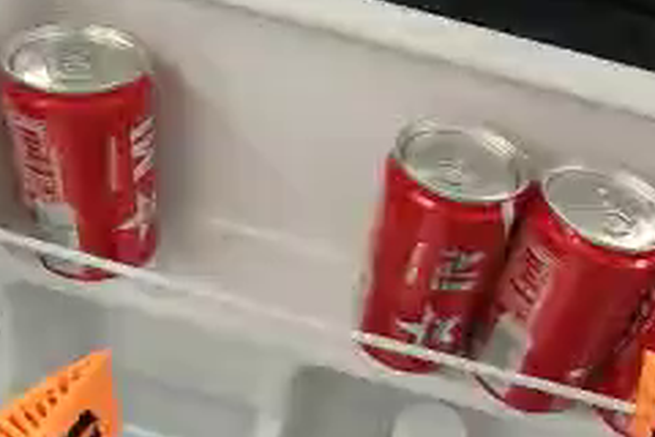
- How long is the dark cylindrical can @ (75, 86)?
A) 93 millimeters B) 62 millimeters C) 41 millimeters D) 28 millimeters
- A
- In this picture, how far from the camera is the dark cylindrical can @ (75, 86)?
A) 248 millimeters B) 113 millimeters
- A
